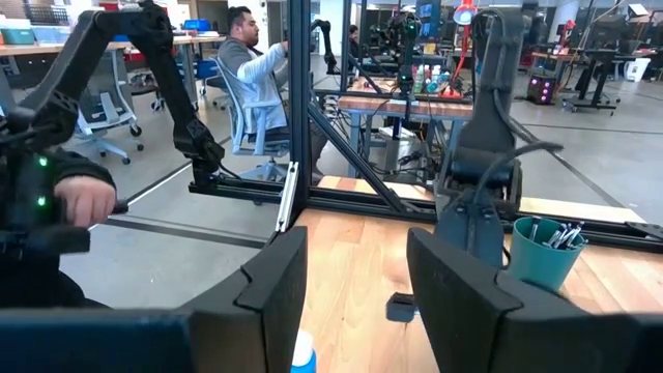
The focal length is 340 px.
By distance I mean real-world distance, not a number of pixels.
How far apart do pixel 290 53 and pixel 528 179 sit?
3.093m

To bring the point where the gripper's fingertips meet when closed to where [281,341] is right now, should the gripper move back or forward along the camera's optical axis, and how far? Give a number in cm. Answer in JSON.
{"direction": "back", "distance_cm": 3.6}

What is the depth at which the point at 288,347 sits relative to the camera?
80mm

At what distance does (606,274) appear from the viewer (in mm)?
575

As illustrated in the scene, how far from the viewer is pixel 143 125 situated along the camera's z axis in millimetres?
4236

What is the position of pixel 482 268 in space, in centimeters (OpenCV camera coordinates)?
(3.4, 1.9, 7.5)

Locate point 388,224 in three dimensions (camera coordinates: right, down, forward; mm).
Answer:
(124, 84, 708)

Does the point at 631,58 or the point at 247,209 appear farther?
the point at 631,58

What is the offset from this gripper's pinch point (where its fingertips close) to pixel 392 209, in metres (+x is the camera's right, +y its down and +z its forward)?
(0.124, 0.037, 0.619)

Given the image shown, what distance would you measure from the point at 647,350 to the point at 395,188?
0.825 metres

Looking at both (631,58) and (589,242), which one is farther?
(631,58)

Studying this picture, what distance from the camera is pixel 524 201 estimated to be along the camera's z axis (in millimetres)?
808

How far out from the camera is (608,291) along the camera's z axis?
535 millimetres

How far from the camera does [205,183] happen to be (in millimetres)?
809

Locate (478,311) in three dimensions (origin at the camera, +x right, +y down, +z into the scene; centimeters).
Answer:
(2.9, 2.5, 6.6)

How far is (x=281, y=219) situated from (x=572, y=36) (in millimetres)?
6079

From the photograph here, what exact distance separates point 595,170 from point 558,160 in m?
0.318

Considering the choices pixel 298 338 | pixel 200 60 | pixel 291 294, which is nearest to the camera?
pixel 291 294

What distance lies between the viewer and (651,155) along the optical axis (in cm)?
366.4

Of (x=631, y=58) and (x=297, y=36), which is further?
(x=631, y=58)

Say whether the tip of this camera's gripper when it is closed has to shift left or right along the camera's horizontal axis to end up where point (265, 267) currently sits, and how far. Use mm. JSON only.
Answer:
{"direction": "left", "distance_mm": 25}

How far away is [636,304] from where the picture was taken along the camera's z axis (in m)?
0.513

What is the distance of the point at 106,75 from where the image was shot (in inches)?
122.98

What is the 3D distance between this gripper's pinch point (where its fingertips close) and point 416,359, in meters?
0.381

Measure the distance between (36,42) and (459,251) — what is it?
358.8cm

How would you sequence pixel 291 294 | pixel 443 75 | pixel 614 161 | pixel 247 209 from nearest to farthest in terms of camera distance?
1. pixel 291 294
2. pixel 443 75
3. pixel 247 209
4. pixel 614 161

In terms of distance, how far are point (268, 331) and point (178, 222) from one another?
2426 mm
